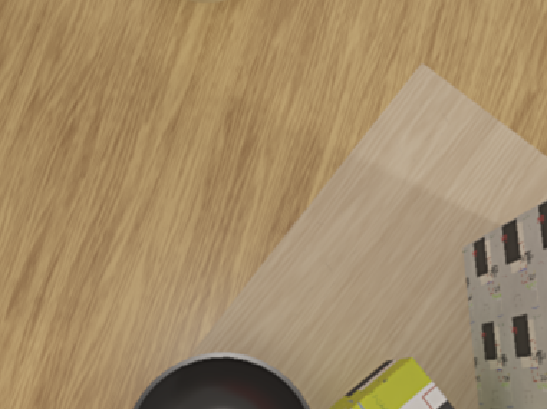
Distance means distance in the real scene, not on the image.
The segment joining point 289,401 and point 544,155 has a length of 27.7 centimetres.
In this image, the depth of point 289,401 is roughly 53.3 centimetres.
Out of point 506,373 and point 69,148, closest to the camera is point 506,373.
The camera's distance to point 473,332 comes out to 56.9 centimetres.
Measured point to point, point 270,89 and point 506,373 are 27.3 centimetres apart.
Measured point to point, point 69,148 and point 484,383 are 35.0 centimetres apart.
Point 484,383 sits 54.7 centimetres from the camera.
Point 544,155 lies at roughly 60.9 centimetres from the camera.
